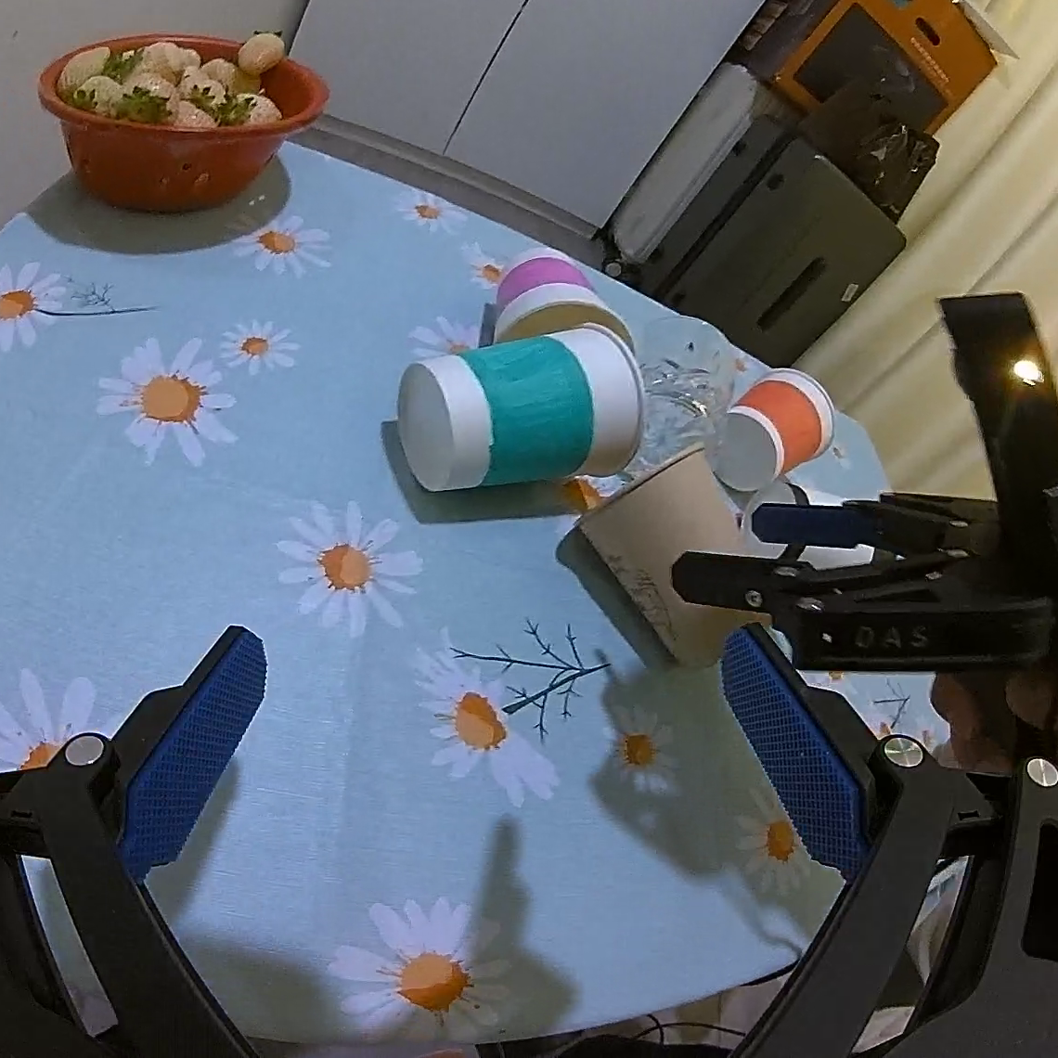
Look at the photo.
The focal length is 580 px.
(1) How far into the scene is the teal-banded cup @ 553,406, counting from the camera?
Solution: 8.9in
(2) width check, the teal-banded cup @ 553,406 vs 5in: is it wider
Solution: no
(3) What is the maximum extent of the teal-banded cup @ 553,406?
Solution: 4.2in
